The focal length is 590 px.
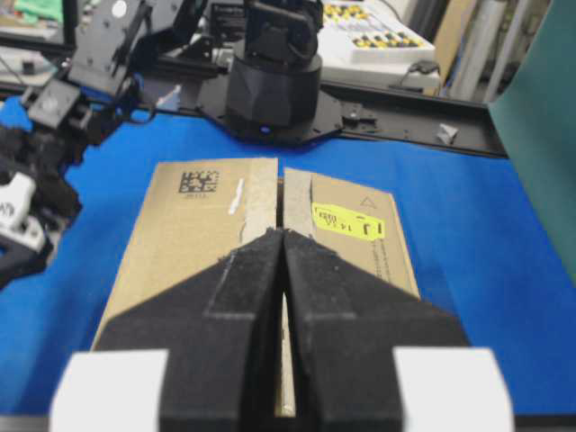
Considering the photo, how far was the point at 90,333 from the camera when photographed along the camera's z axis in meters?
0.466

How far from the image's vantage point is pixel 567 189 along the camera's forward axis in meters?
0.685

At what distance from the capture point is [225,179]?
475 mm

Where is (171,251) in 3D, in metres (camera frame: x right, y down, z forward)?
(-0.077, 0.019, 0.400)

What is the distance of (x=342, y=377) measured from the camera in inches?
2.67

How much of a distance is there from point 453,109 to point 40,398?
765 mm

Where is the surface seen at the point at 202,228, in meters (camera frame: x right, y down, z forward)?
(-0.059, 0.003, 0.425)

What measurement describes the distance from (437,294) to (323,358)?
1.766 ft

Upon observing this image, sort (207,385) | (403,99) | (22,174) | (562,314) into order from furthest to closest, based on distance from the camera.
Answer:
(403,99)
(562,314)
(22,174)
(207,385)

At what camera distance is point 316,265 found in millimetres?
110

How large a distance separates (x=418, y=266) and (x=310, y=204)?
0.196 m

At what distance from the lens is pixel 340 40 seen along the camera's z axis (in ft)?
4.044

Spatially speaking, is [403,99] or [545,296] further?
[403,99]

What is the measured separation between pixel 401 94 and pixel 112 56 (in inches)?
23.96

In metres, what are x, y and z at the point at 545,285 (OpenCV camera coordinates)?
(0.280, 0.066, 0.626)

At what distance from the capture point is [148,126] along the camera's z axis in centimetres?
74.0

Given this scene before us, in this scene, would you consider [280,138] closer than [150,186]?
No

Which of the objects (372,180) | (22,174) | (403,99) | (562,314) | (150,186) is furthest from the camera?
(403,99)

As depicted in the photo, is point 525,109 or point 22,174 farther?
point 525,109

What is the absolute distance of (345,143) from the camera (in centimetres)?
80.1

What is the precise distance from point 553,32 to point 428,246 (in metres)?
0.346

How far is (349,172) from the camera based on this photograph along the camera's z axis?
2.432 feet

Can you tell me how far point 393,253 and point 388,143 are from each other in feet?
1.321
